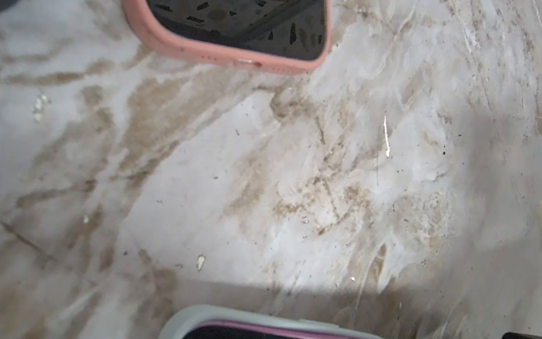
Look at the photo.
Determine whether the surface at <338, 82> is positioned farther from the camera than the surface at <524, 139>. no
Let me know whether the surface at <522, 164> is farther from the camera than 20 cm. yes
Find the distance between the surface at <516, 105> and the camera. It's 28.8 cm away.
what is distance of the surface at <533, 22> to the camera About 31.7 cm from the camera.
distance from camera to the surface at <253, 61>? Roughly 11.7 cm from the viewpoint.
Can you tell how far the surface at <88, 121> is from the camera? About 8.8 cm.
